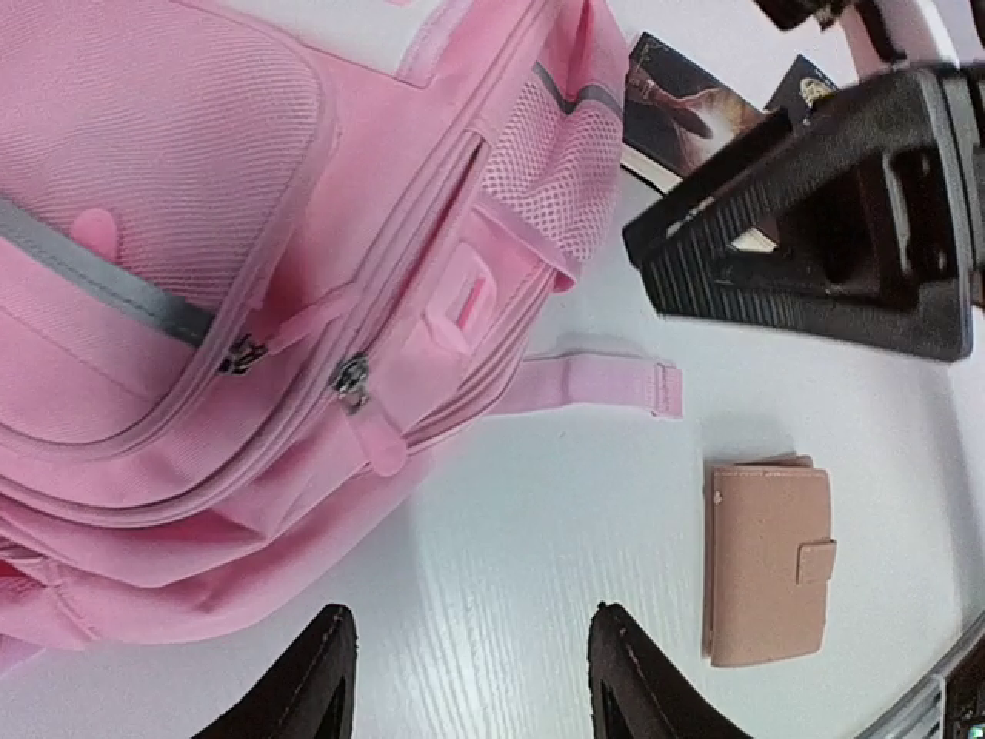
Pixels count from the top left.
Were the tan wallet dragged directly away from the gripper, would it drift left or right in this view?
Answer: Right.
Should the camera swing right or left to carry the tan wallet away from the centre of the view?
Answer: Left.
